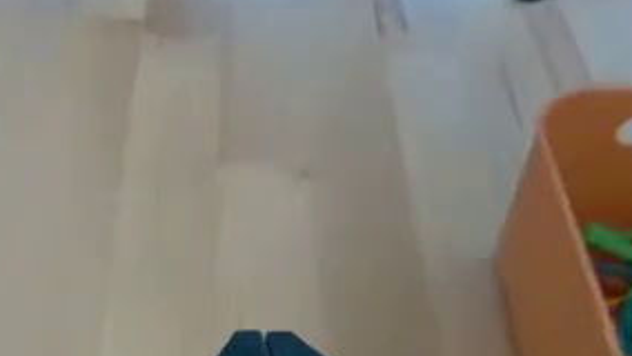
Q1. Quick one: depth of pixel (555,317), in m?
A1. The camera is 0.270 m from pixel (555,317).

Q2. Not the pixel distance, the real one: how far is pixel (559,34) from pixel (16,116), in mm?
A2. 327 mm or so.

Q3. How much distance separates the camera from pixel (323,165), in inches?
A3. Roughly 14.7 in from the viewpoint.

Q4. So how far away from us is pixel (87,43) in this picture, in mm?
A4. About 407 mm.

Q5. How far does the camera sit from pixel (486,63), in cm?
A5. Looks like 45.1 cm.

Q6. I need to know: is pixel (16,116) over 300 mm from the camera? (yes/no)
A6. yes

